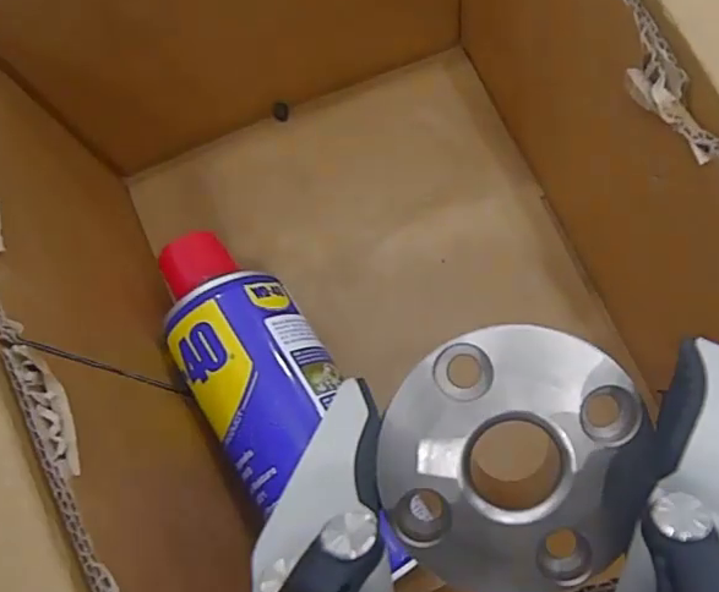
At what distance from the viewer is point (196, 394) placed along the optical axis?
0.287 meters

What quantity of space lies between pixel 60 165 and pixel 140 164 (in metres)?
0.079

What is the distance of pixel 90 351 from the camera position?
239 mm

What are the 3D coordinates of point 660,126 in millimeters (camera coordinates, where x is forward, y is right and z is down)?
(205, 107, -63)

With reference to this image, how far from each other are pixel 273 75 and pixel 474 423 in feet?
0.972

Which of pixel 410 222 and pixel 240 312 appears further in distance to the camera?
pixel 410 222

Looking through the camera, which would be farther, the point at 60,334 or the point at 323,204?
the point at 323,204

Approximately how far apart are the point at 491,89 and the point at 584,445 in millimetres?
306

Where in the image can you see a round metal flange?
(508, 464)

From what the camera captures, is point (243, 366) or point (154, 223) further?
point (154, 223)

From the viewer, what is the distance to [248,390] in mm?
270

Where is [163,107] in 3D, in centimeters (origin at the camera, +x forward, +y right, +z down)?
(35.1, -10.1, -9.6)

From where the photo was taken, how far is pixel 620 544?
0.310 ft

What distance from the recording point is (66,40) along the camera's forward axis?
0.296m

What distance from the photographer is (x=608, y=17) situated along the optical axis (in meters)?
0.215

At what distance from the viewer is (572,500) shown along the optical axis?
97 mm

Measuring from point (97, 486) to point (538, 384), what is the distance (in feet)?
0.494

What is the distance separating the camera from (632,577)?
0.077m
